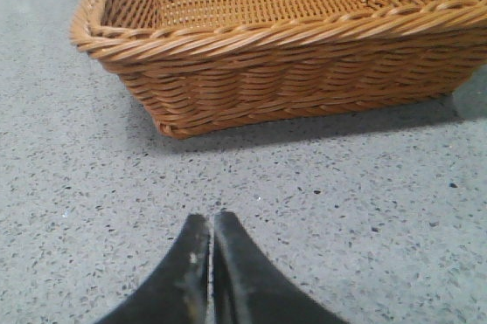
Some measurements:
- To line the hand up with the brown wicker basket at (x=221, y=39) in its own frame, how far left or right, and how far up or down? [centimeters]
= 0.7 right and 4.9 up
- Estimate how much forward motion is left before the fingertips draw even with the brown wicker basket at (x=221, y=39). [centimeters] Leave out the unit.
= 8.6
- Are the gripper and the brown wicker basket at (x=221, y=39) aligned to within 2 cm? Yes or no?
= no
